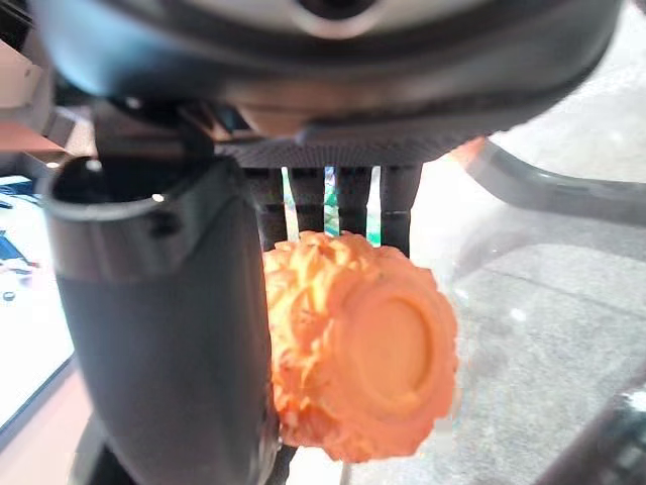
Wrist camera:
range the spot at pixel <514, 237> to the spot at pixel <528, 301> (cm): 16
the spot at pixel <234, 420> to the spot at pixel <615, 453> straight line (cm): 19
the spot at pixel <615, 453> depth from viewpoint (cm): 14
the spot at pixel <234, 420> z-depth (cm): 6
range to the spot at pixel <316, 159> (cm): 8
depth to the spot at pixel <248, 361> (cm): 6
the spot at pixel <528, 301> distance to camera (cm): 57
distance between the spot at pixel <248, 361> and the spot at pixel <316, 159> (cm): 5
